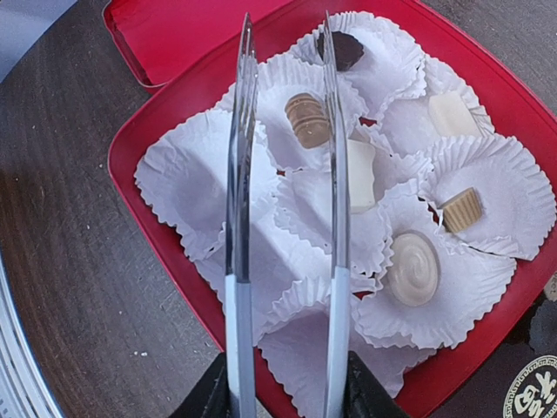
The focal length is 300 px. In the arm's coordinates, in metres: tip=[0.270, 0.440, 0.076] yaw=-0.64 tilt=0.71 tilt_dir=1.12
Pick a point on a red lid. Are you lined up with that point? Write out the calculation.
Red lid: at (161, 37)
Where the gripper would land, going straight down: (304, 340)
Offset right in the picture ≈ -0.116 m
Offset up in the picture ≈ 0.234 m
Picture right, in the arm's axes = (cos(yaw), sin(yaw)) = (cos(-0.64), sin(-0.64)) = (0.802, -0.597)
Picture up, in the arm's axes = (-sin(yaw), cos(yaw)) = (0.597, 0.802)
Move = offset right * picture right + offset up * picture up = -0.116 * (0.802, -0.597) + 0.234 * (0.597, 0.802) = (0.047, 0.257) m
Target = tip + move = (0.270, 0.440) + (0.047, 0.257) = (0.317, 0.697) m
Length of the move = sqrt(0.047^2 + 0.257^2) = 0.261 m
Lined up (within 0.02 m)? 0.261 >= 0.02, so no
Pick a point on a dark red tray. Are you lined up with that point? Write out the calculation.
Dark red tray: at (519, 115)
Where the gripper would land, going straight down: (304, 340)
Offset right in the picture ≈ 0.124 m
Offset up in the picture ≈ 0.105 m
Picture right, in the arm's axes = (cos(yaw), sin(yaw)) = (cos(-0.64), sin(-0.64)) = (0.802, -0.597)
Picture up, in the arm's axes = (-sin(yaw), cos(yaw)) = (0.597, 0.802)
Move = offset right * picture right + offset up * picture up = 0.124 * (0.802, -0.597) + 0.105 * (0.597, 0.802) = (0.162, 0.010) m
Target = tip + move = (0.270, 0.440) + (0.162, 0.010) = (0.432, 0.450) m
Length of the move = sqrt(0.162^2 + 0.010^2) = 0.162 m
Lined up (within 0.02 m)? 0.162 >= 0.02, so no
